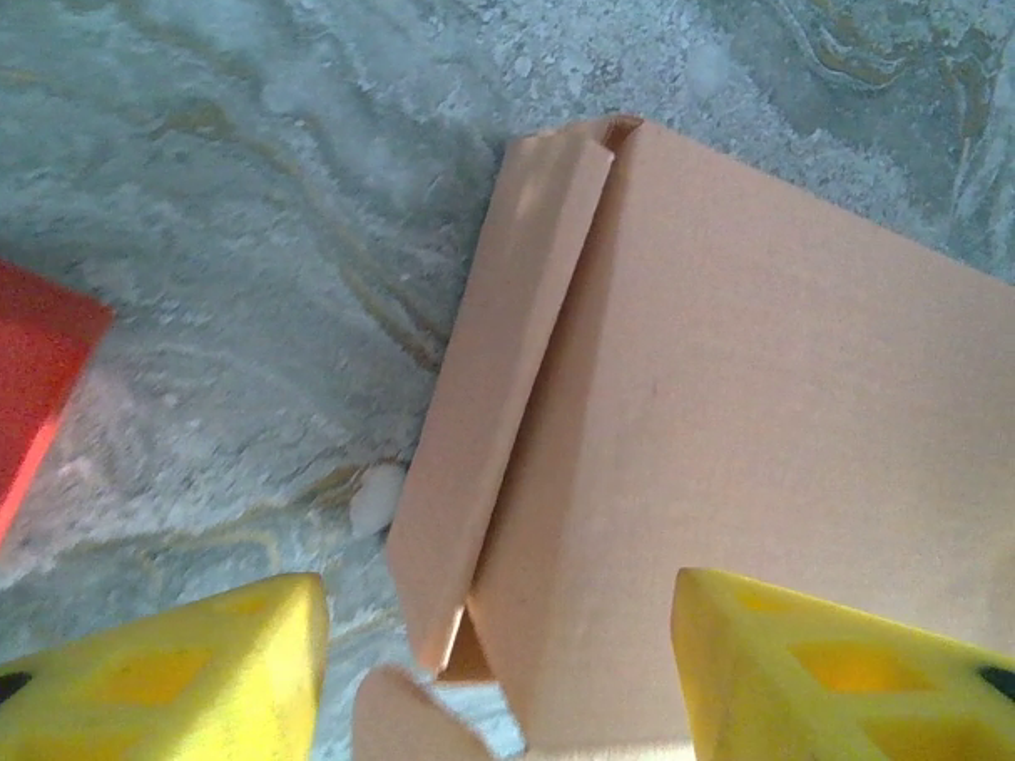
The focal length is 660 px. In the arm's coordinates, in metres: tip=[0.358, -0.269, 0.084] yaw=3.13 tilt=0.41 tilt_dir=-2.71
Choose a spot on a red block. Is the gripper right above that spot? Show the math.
Red block: pixel (20, 333)
Spot straight below the gripper: (431, 503)
Error right in the picture ≈ -0.060 m
Error up in the picture ≈ 0.037 m
Picture right, in the arm's axes = (cos(yaw), sin(yaw)) = (cos(3.13), sin(3.13)) = (-1.000, 0.012)
Picture up, in the arm's axes = (-sin(yaw), cos(yaw)) = (-0.012, -1.000)
Move = error right * picture right + error up * picture up = -0.060 * (-1.000, 0.012) + 0.037 * (-0.012, -1.000) = (0.060, -0.038) m
New position = tip + move = (0.358, -0.269) + (0.060, -0.038) = (0.418, -0.307) m
Distance to move = sqrt(0.060^2 + (-0.038)^2) = 0.071 m
Lined up (within 0.02 m)? 0.071 >= 0.02, so no
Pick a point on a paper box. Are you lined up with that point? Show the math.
Paper box: pixel (704, 368)
Spot straight below the gripper: (431, 503)
Error right in the picture ≈ 0.044 m
Error up in the picture ≈ 0.027 m
Picture right, in the arm's axes = (cos(yaw), sin(yaw)) = (cos(3.13), sin(3.13)) = (-1.000, 0.012)
Picture up, in the arm's axes = (-sin(yaw), cos(yaw)) = (-0.012, -1.000)
Move = error right * picture right + error up * picture up = 0.044 * (-1.000, 0.012) + 0.027 * (-0.012, -1.000) = (-0.044, -0.026) m
New position = tip + move = (0.358, -0.269) + (-0.044, -0.026) = (0.314, -0.295) m
Distance to move = sqrt((-0.044)^2 + (-0.026)^2) = 0.051 m
Lined up (within 0.02 m)? 0.051 >= 0.02, so no
